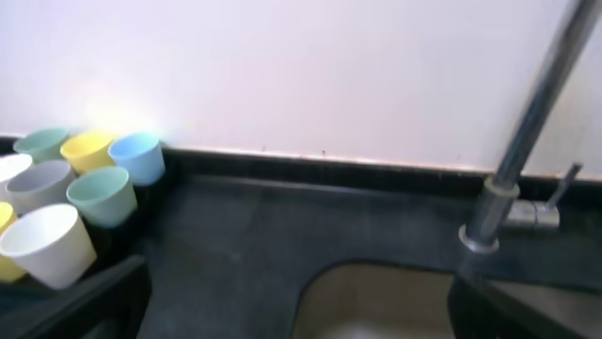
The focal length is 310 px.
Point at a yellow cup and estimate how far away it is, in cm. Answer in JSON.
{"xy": [85, 150], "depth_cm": 51.0}
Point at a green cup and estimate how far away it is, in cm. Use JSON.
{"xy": [88, 191], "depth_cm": 41.8}
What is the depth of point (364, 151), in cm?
48.0
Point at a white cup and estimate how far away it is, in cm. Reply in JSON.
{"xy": [59, 240], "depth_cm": 33.3}
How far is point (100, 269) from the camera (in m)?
0.368
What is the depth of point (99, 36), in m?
0.449
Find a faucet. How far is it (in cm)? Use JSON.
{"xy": [500, 210], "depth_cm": 36.1}
